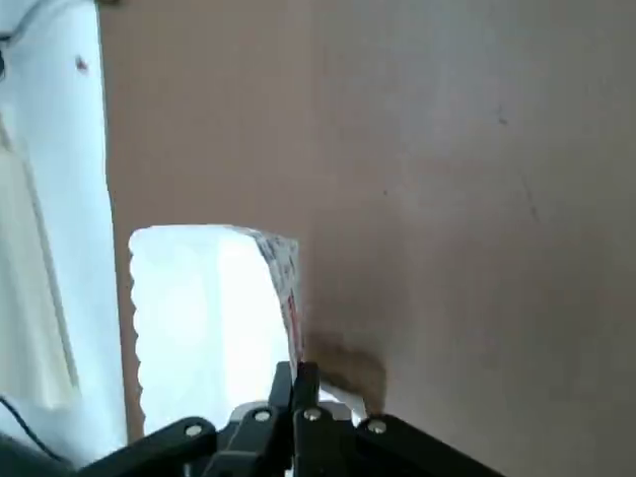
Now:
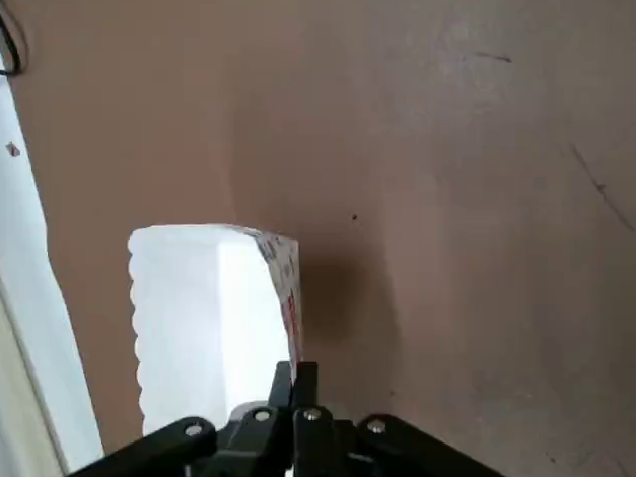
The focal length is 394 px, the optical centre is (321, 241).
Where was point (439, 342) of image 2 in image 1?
[424, 282]
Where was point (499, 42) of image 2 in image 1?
[506, 112]
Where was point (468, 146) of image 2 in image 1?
[472, 167]
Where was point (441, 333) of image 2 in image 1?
[426, 276]
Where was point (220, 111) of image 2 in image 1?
[306, 96]
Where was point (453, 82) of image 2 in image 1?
[474, 127]
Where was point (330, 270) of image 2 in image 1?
[362, 224]
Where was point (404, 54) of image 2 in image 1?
[448, 100]
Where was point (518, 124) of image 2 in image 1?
[504, 162]
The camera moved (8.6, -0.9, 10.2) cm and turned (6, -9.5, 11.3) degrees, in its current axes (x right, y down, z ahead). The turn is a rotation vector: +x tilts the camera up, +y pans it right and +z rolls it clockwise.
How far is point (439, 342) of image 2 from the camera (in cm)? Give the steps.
In image 1: (424, 282)
Lens distortion: small
Corrected for the turn = (424, 282) rotated by (-6, 9.5, -11.3) degrees = (510, 298)
Parallax in x = 510 - 439 = 71 px
Pixels from centre = 510 - 321 = 189 px
Depth = (focal length · move right - pixels from centre · move ahead) / parallax = (394 · 8.6 - 189 · 10.2) / 71 = (3388.4 - 1927.8) / 71 = 1460.6 / 71 = 20.6 cm
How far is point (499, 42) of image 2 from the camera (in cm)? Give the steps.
In image 1: (506, 112)
Lens distortion: small
Corrected for the turn = (506, 112) rotated by (-6, 9.5, -11.3) degrees = (557, 105)
Parallax in y = 105 - 42 = 63 px
Pixels from centre = 105 - 241 = -136 px
Depth = (focal length · move down - pixels from centre · move ahead) / parallax = (394 · (-0.9) - (-136) · 10.2) / 63 = (-354.6 - (-1387.2)) / 63 = 1032.6 / 63 = 16.4 cm
